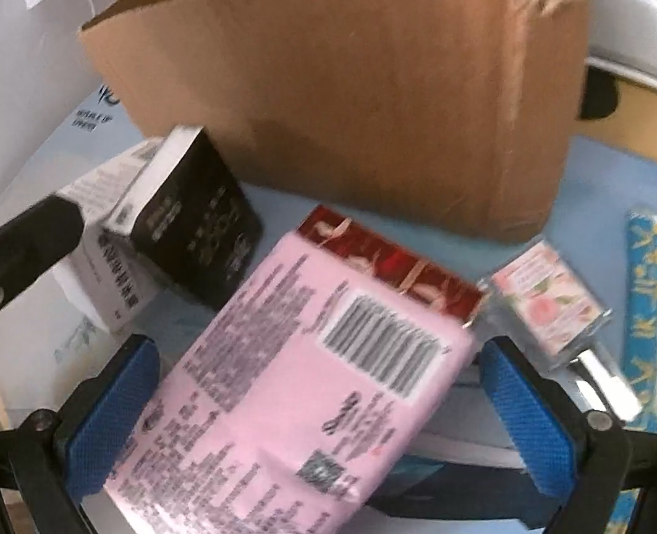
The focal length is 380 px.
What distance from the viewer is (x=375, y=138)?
114mm

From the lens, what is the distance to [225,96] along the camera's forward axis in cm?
12.8

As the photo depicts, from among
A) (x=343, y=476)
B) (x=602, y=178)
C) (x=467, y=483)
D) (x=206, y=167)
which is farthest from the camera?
(x=602, y=178)

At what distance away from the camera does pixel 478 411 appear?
11.8 cm

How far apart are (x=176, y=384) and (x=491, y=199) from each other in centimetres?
11.1

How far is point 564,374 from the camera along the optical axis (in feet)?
0.369

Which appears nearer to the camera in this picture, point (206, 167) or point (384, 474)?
point (384, 474)

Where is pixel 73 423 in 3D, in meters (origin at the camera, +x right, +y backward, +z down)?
(-0.055, -0.065, 0.036)

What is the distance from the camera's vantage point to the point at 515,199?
0.109m

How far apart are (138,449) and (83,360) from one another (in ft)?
0.224

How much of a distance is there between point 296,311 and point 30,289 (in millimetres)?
211

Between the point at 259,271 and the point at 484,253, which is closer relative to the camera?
the point at 259,271

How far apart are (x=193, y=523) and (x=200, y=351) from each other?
5.0 centimetres

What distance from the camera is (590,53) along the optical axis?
0.178m

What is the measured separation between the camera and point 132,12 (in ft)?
0.334

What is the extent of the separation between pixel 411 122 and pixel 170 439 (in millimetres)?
111

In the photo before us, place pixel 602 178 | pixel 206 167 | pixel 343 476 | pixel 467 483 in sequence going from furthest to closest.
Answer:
pixel 602 178 > pixel 206 167 > pixel 467 483 > pixel 343 476

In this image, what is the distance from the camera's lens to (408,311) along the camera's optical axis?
0.316 feet

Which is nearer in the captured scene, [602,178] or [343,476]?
[343,476]

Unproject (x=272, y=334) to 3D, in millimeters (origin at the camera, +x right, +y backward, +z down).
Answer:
(-15, -101, 18)

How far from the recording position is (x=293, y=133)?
132mm

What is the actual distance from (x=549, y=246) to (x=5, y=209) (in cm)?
41.6

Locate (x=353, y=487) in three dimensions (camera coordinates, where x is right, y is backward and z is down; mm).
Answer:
(6, -81, 54)
